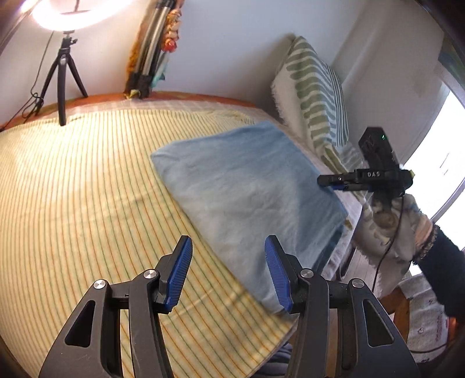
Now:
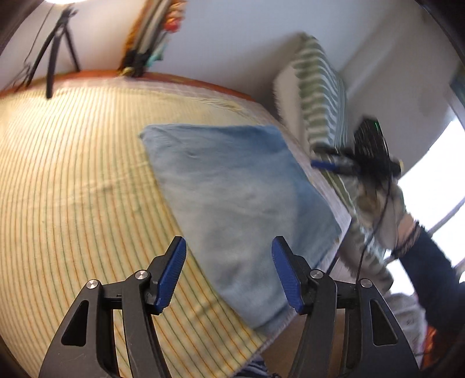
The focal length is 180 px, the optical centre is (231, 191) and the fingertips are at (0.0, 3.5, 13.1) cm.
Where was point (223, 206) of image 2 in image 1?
[228, 208]
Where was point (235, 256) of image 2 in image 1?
[246, 252]
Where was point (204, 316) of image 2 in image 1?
[239, 303]
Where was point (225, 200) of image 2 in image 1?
[230, 202]
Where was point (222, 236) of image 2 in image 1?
[231, 236]
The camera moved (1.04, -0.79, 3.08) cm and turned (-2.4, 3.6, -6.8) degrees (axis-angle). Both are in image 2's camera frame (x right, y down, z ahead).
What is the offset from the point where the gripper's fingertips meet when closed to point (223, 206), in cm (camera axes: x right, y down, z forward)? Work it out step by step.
Same point in image 1: (228, 208)
Lens distortion: small
With the camera's turn undone = (228, 208) rotated by (2.4, -3.6, 6.8) degrees = (215, 199)
Parallax in x = 215 - 223 = -8 px, too small to triangulate
Estimated depth ≈ 21.1 cm
Right of the camera = (x - centre x) × depth / focal length = (223 - 231) × 21.1 / 180 = -0.9 cm
Down from the camera = (y - centre y) × depth / focal length = (206 - 191) × 21.1 / 180 = 1.8 cm
From the fingertips = (right, down, depth) - fingertips = (-0.9, 1.8, 21.1) - (0.0, 3.5, 13.1) = (-0.9, -1.7, 8.0) cm
Would the fingertips close on that exact spot? no
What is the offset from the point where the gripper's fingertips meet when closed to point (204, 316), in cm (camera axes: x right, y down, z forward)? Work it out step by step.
Same point in image 1: (239, 303)
Lens distortion: too large to triangulate
Estimated depth ≈ 14.4 cm
Right of the camera ≈ -2.6 cm
Down from the camera ≈ 12.2 cm
From the fingertips = (right, down, depth) - fingertips = (-2.6, 12.2, 14.4) - (0.0, 3.5, 13.1) = (-2.6, 8.7, 1.3) cm
Would the fingertips close on that exact spot? no
